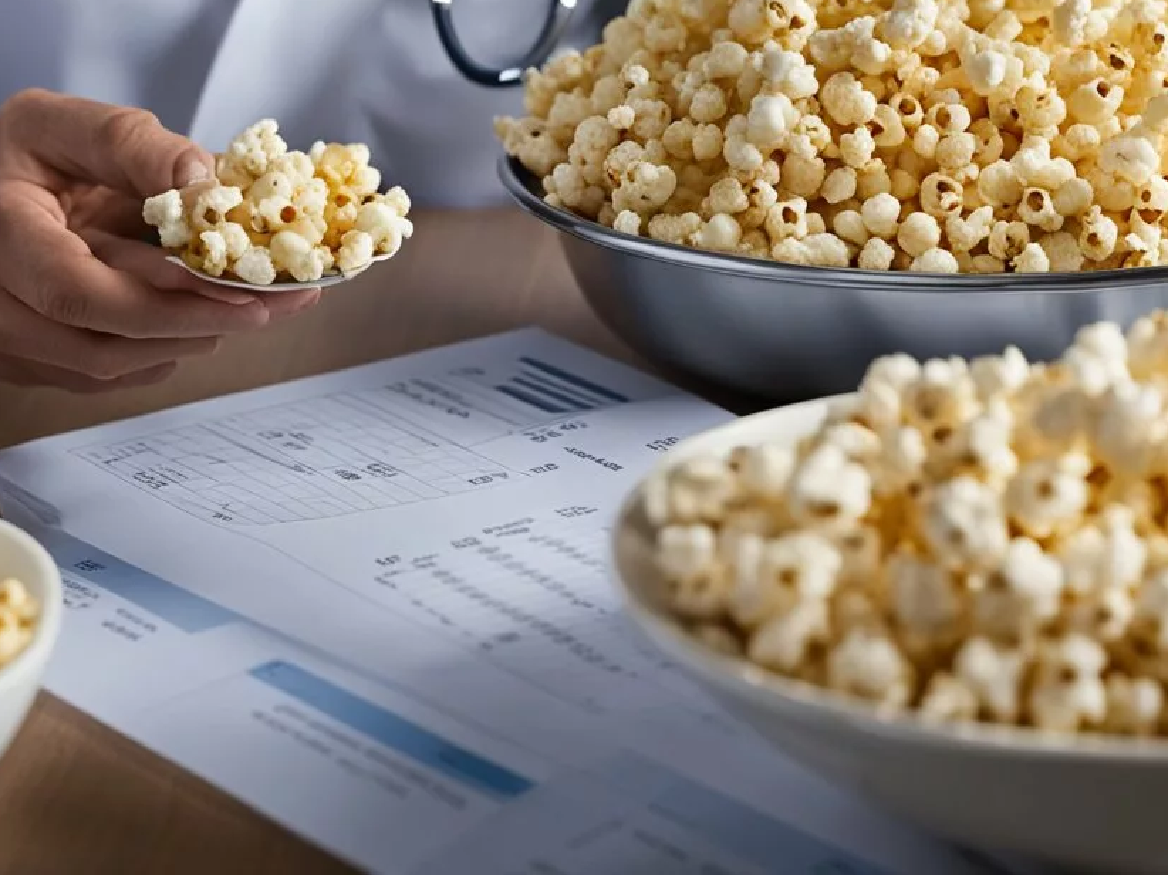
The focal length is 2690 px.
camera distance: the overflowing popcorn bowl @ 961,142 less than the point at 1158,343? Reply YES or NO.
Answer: NO
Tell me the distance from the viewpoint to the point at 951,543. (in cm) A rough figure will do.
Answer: 61
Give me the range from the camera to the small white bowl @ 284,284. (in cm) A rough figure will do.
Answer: 81
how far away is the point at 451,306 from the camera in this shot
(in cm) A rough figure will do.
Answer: 104
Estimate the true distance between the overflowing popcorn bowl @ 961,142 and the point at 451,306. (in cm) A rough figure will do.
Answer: 28
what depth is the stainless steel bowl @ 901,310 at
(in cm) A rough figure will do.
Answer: 83
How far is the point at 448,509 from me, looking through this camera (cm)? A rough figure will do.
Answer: 83
